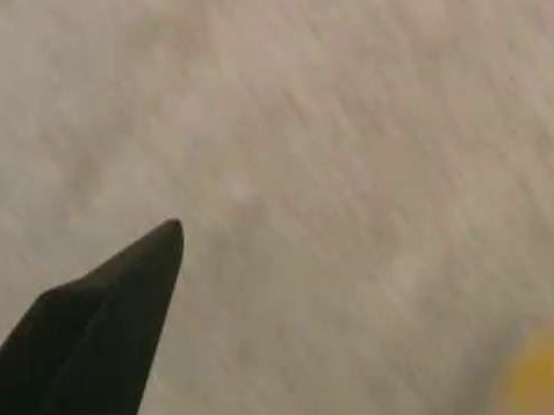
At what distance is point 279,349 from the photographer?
207 mm

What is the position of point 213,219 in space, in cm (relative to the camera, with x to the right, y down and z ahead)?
(-2.3, 0.3, 22.6)

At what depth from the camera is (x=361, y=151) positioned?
23.3cm

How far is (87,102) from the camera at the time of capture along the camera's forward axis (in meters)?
0.248

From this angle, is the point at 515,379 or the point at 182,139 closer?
the point at 515,379

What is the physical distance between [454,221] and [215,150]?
0.098m

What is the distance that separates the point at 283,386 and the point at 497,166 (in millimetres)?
109

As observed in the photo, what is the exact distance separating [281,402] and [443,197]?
0.283ft

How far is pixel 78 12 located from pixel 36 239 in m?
0.084

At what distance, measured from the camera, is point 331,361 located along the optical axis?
0.671 feet

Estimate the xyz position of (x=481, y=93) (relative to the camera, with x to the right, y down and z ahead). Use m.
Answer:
(0.090, -0.038, 0.240)

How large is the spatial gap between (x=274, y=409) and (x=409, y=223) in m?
0.073

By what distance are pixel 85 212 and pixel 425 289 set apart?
0.426ft

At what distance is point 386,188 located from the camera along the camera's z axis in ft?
0.744

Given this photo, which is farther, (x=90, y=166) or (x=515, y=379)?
(x=90, y=166)

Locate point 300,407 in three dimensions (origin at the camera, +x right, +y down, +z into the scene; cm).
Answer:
(0.9, 5.1, 20.0)

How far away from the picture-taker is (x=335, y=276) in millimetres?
215

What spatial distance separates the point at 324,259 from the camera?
8.59 inches

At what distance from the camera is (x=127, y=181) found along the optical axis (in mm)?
234

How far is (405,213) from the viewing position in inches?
8.76
